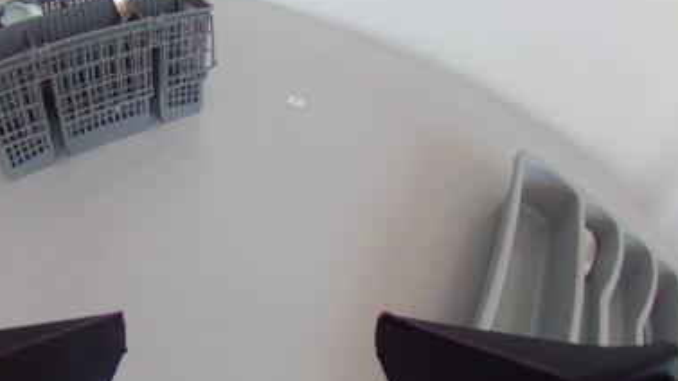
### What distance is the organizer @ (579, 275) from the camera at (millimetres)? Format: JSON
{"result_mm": 311}

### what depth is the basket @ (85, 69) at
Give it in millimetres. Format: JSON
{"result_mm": 273}

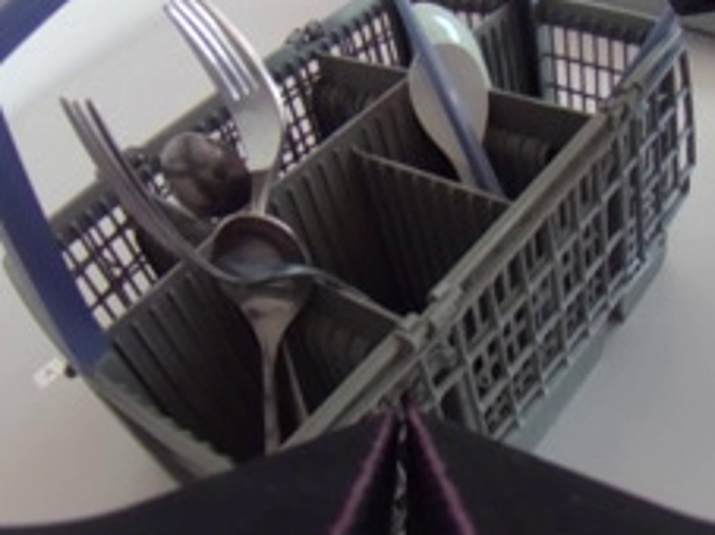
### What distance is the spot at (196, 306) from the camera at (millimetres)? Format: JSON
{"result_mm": 206}

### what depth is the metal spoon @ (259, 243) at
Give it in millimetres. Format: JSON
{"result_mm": 189}

